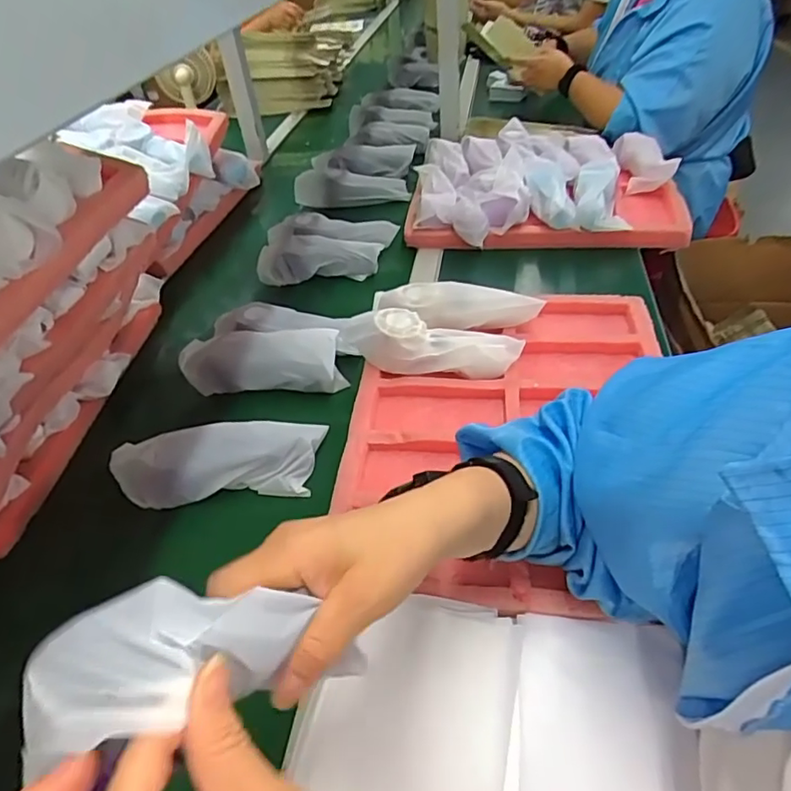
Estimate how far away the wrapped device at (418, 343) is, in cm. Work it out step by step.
Opposite edges: (341, 327), (507, 371)
Actual size ≈ 19.2 cm
Apparent size = sqrt((507 - 341)^2 + (371 - 327)^2) = 172 px
Focal length ≈ 570 px
Distance = focal length * actual size / apparent size = 570 * 19.2 / 172 = 63.6 cm
